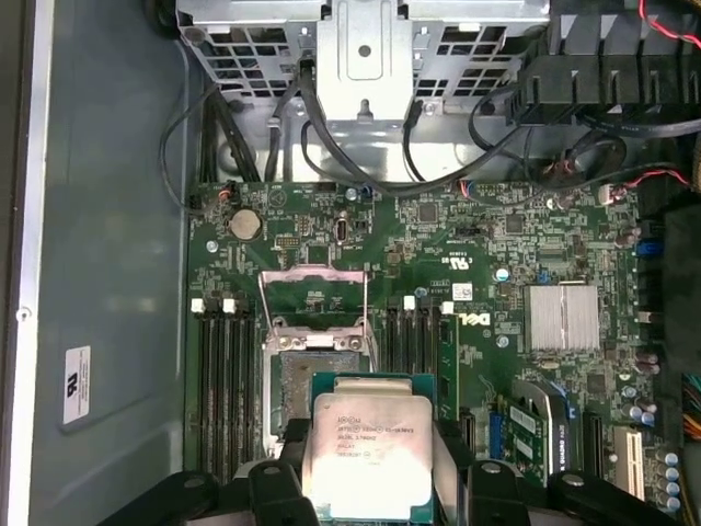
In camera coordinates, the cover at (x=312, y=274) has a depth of 25.0 centimeters.
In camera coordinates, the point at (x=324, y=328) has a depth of 28.9 centimeters.
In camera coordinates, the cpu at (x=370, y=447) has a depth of 15.3 centimeters.
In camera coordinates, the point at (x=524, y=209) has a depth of 29.3 centimeters.
